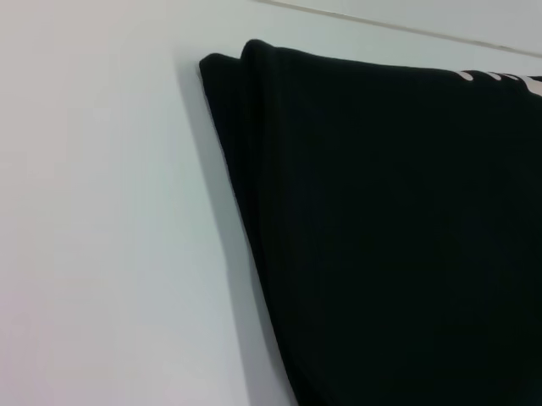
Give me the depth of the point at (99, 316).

19.4cm.

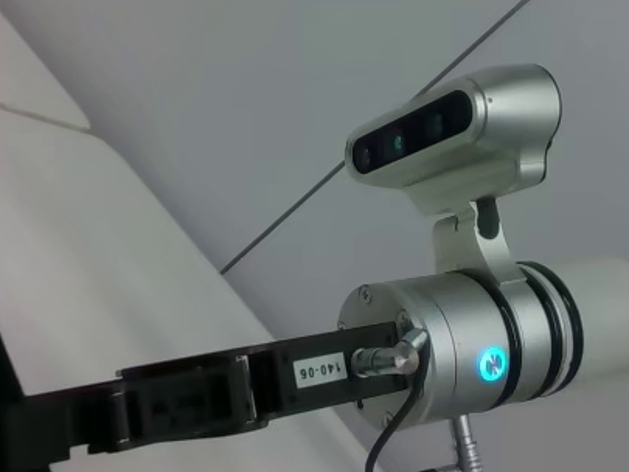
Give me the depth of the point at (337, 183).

79.4cm.

